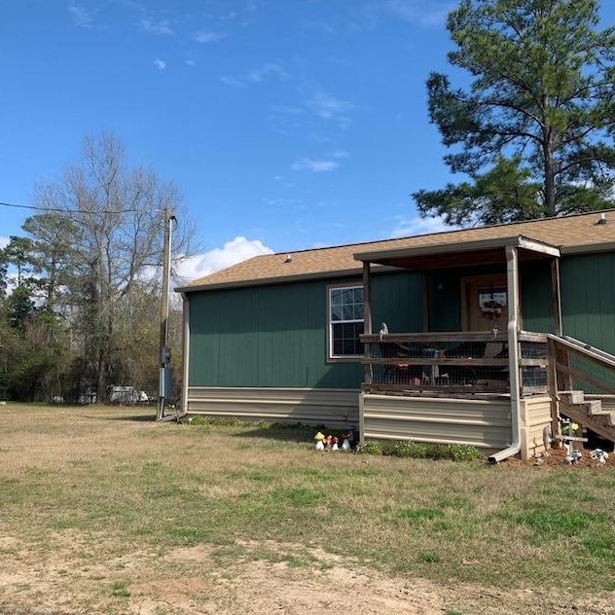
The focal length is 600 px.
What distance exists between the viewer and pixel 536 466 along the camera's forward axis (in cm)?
709

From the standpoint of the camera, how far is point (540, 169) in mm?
19309

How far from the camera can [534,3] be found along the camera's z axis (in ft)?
60.0

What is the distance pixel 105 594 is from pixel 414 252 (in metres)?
6.15

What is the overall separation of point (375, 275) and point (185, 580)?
25.8 ft

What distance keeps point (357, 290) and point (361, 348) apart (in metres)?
1.08

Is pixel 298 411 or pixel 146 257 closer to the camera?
pixel 298 411

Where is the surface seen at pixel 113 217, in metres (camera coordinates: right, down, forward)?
(-7.52, -3.49, 23.41)

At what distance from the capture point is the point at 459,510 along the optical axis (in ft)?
16.8

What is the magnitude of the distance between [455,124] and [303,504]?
16.8 meters

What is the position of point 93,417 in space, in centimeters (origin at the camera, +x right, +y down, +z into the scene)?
(-561, 290, 1587)

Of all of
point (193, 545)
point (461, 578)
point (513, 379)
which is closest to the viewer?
point (461, 578)

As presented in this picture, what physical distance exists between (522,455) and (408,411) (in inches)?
64.7

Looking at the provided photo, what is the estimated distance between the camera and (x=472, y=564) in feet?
12.6

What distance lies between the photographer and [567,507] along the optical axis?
5.14 metres

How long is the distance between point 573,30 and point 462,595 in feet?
60.7

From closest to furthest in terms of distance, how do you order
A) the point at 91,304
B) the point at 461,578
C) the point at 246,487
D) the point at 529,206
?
the point at 461,578 < the point at 246,487 < the point at 529,206 < the point at 91,304

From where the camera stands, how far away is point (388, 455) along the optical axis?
813 centimetres

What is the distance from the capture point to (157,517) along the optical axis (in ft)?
16.8

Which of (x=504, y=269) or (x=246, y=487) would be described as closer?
(x=246, y=487)

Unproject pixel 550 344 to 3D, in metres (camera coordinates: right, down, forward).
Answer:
(3.40, 0.52, 8.47)

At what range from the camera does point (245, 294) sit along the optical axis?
12756 mm

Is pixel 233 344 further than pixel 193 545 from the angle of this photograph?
Yes
